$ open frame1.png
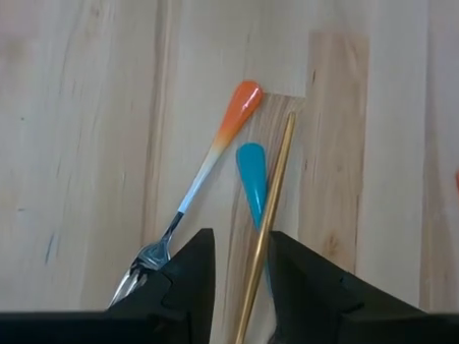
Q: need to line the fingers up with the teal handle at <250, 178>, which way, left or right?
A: Right
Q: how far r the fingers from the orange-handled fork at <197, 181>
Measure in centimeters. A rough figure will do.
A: 10cm
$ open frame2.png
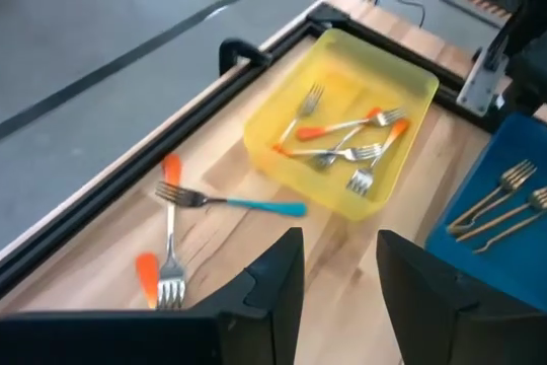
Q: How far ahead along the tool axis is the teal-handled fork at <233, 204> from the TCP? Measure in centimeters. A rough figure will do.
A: 27cm
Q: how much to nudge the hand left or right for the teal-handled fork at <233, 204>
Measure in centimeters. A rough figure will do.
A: Left: 11cm
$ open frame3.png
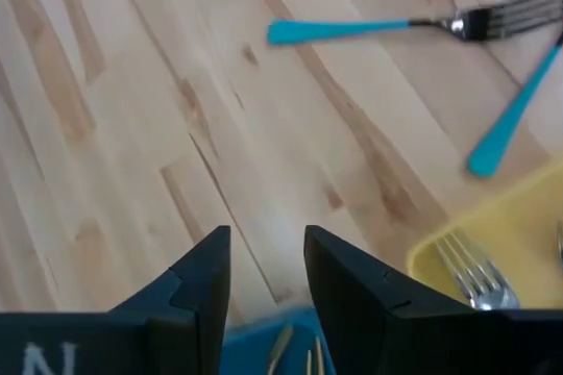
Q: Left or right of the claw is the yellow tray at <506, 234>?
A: Right
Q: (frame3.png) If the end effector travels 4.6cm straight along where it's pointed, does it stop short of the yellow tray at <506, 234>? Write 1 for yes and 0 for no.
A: 1
